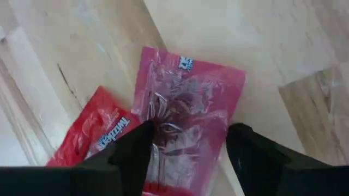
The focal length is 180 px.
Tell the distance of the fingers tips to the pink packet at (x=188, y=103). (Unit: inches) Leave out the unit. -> 0.8
